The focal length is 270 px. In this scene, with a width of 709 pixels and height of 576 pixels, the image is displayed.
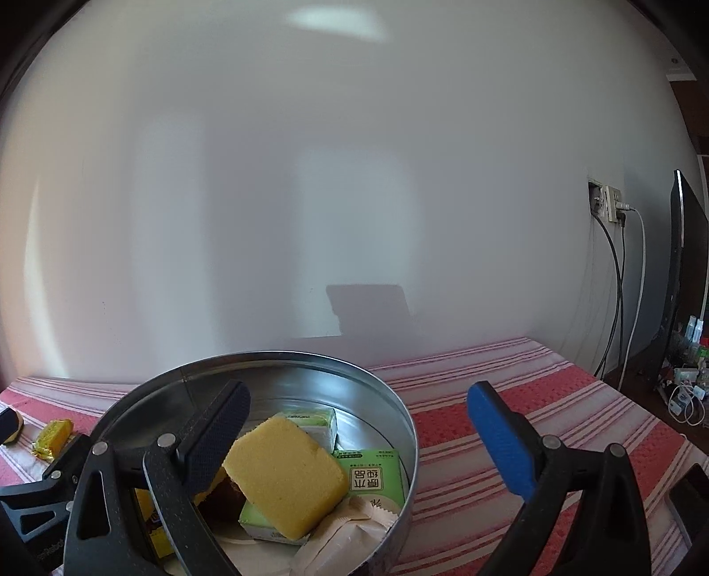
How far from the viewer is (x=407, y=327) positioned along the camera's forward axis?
39.1 centimetres

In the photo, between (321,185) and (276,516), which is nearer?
(276,516)

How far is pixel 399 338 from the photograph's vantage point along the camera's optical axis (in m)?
0.394

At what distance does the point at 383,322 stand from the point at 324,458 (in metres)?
0.267

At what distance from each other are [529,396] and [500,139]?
38.8cm

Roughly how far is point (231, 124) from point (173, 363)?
345mm

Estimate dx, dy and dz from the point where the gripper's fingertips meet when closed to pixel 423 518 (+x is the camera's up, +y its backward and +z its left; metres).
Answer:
(-0.105, -0.009, -0.044)

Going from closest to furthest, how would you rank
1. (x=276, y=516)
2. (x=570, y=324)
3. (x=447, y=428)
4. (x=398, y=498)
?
(x=276, y=516) < (x=398, y=498) < (x=447, y=428) < (x=570, y=324)

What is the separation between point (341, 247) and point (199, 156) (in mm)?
230

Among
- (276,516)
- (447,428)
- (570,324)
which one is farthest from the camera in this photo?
(570,324)

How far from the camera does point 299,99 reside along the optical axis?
0.908 feet

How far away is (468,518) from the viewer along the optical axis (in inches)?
5.17

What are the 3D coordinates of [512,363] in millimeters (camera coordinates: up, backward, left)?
(-80, -333, -217)

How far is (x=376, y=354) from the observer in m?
0.392

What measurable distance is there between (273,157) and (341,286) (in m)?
0.192

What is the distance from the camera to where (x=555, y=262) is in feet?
1.404

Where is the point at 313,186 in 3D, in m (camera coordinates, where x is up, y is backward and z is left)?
(0.149, -0.315, 0.054)

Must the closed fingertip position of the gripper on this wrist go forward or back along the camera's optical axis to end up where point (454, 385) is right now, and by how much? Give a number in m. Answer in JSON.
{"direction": "forward", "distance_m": 0.173}

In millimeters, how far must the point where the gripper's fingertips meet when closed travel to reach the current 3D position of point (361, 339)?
252

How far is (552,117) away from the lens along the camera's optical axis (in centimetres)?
34.2

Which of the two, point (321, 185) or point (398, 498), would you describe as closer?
point (398, 498)

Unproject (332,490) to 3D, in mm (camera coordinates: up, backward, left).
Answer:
(-91, -112, 12)

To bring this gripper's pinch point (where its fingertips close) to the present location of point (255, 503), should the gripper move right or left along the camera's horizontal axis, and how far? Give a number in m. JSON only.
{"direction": "left", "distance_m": 0.051}

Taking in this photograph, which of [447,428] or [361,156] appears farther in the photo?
[361,156]

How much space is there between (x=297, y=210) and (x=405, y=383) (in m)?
0.250

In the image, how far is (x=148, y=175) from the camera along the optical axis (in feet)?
0.853

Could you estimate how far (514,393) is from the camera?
0.874ft
